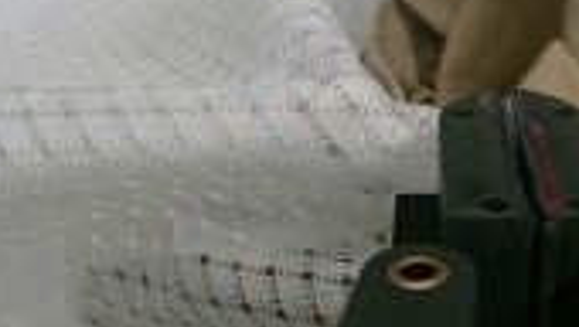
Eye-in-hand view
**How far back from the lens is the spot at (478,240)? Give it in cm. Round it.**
8 cm

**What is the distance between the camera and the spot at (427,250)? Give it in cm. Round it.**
8 cm

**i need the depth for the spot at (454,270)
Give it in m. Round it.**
0.07 m

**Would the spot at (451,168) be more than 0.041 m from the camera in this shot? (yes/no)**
Yes

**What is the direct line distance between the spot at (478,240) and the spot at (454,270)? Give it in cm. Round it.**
1 cm

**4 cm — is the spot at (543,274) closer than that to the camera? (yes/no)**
No

